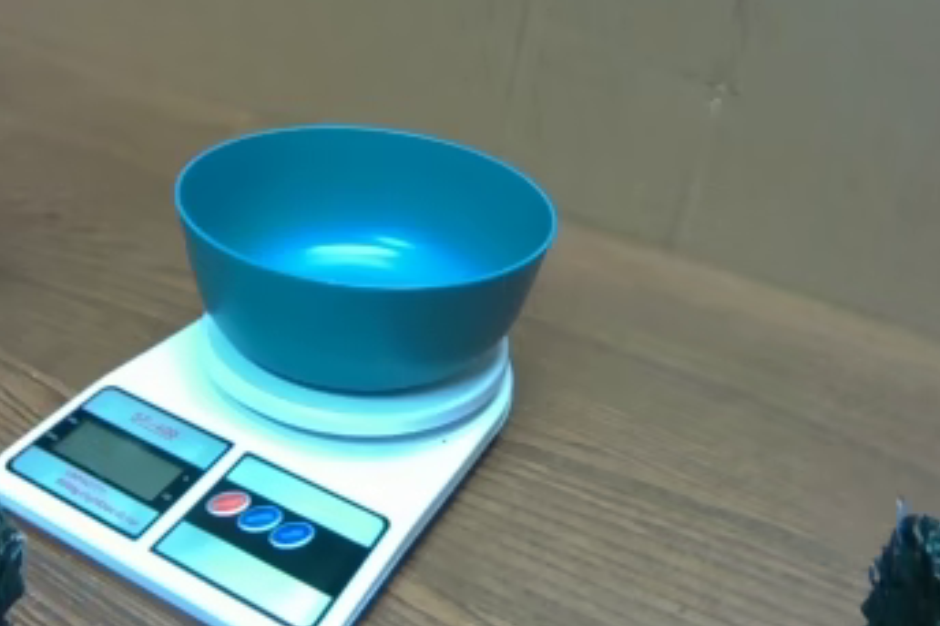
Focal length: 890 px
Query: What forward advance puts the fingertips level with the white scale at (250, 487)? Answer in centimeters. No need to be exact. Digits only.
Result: 19
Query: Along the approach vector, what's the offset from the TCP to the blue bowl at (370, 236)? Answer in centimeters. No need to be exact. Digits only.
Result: 36
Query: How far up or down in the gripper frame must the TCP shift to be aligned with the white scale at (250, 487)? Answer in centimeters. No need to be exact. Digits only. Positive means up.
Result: -16
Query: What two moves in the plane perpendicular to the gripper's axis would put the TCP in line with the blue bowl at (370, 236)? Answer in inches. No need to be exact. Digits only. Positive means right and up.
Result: (-2, -5)
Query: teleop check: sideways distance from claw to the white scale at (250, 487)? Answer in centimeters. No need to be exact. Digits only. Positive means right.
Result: -8
